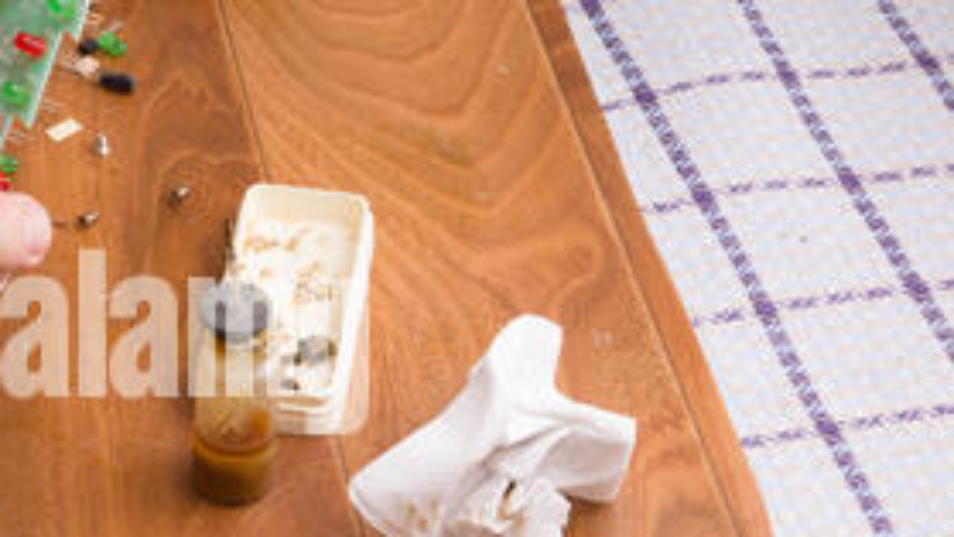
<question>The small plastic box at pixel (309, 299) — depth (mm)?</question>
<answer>approximately 639 millimetres</answer>
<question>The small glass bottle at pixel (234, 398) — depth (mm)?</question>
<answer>approximately 597 millimetres</answer>
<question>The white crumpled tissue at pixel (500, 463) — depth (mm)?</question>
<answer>approximately 591 millimetres</answer>
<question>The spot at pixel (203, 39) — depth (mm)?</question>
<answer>approximately 705 millimetres</answer>
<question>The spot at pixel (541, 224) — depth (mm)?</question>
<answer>approximately 661 millimetres</answer>
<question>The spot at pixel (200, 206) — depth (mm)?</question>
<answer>approximately 663 millimetres</answer>
